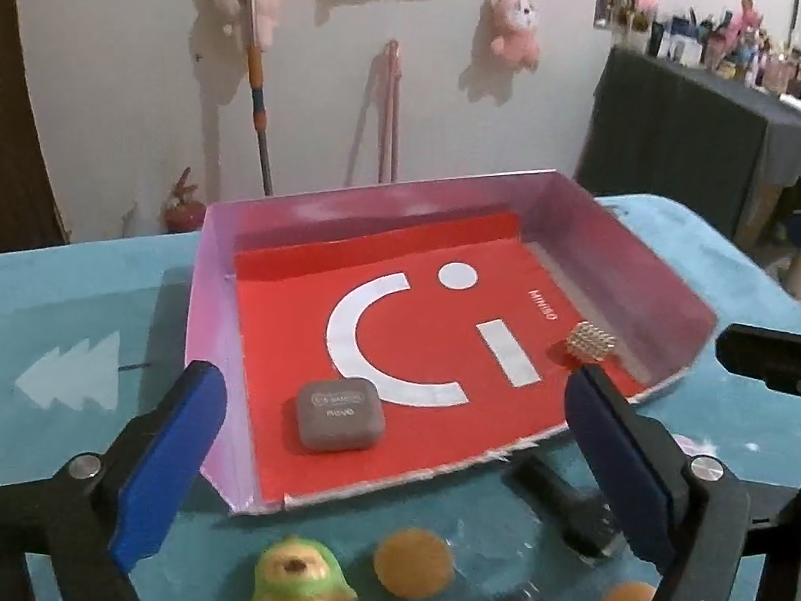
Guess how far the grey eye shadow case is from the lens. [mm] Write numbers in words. Two hundred fifty-one millimetres.
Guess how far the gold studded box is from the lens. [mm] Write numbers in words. Three hundred millimetres.
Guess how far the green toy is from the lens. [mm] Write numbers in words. One hundred sixty-two millimetres.
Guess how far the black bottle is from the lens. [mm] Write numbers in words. Two hundred ten millimetres.
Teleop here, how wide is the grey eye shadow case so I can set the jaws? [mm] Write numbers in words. Forty-nine millimetres.
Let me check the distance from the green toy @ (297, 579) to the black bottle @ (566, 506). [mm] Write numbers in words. One hundred forty-one millimetres.
